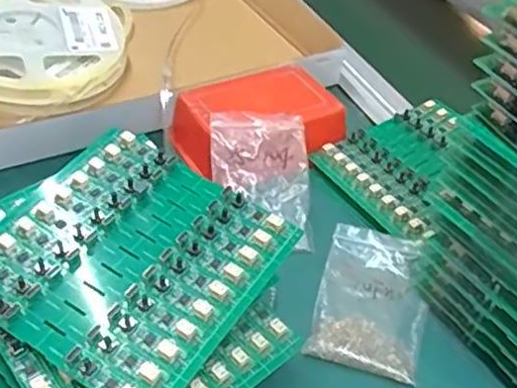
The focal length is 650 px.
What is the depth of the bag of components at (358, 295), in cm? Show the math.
Opposite edges: (391, 236), (358, 369)
Physical size ≈ 8.7 cm
Size in pixels = sqrt((391 - 358)^2 + (369 - 236)^2) = 137 px
Depth = focal length * physical size / size in pixels = 650 * 8.7 / 137 = 41.3 cm
